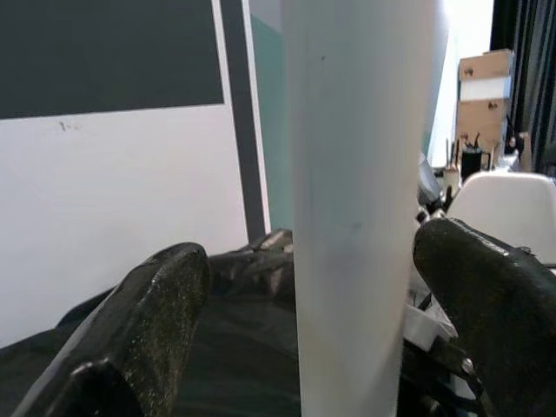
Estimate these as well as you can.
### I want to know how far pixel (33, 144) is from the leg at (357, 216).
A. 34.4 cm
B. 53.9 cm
B. 53.9 cm

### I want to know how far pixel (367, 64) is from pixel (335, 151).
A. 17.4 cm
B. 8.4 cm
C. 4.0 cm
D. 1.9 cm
D. 1.9 cm

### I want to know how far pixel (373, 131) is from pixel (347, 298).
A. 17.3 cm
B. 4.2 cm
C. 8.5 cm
B. 4.2 cm

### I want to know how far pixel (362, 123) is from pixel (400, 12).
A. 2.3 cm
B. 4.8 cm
A. 2.3 cm

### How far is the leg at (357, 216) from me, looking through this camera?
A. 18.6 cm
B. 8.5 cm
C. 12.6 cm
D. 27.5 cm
B. 8.5 cm

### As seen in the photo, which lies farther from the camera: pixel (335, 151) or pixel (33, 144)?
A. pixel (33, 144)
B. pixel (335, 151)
A. pixel (33, 144)

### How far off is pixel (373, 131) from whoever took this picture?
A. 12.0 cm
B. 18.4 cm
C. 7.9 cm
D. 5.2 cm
C. 7.9 cm

